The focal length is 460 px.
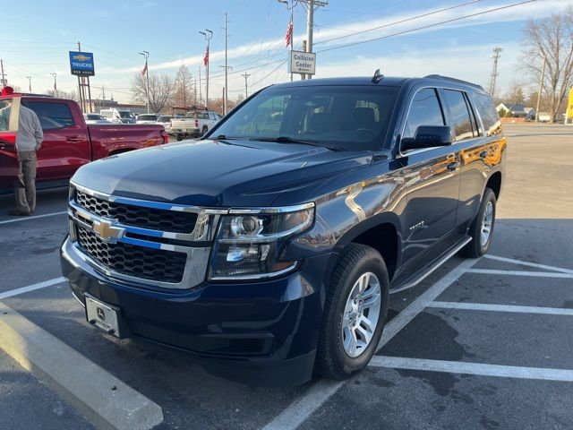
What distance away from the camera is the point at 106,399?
2.55 metres

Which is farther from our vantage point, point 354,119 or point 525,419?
point 354,119

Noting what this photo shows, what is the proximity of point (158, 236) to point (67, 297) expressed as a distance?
235cm

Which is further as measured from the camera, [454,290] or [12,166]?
[12,166]

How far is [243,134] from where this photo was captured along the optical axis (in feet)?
13.2

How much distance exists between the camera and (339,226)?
8.55ft

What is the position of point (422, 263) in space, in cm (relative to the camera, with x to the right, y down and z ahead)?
(118, 43, 405)

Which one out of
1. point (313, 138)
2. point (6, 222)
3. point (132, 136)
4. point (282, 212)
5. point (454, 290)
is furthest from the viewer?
point (132, 136)

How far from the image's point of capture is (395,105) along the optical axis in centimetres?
358

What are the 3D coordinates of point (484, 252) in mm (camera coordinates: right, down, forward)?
(2518, 472, 5902)

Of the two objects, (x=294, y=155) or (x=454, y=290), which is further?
(x=454, y=290)

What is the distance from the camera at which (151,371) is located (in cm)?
306

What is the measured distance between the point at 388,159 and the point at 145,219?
169cm

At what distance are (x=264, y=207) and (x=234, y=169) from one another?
1.44ft

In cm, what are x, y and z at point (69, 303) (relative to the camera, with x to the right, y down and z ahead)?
(-192, 78, 410)

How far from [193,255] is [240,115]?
241 cm

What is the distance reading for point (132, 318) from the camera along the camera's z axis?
249 cm

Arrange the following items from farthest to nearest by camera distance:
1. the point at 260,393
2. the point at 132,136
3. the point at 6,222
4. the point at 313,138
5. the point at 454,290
the point at 132,136 → the point at 6,222 → the point at 454,290 → the point at 313,138 → the point at 260,393

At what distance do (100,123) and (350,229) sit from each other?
8699 mm

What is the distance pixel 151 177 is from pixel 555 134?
147ft

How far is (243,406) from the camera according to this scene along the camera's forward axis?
2.74 m

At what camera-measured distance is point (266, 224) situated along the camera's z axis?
2.32 metres

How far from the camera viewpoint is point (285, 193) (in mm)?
2396
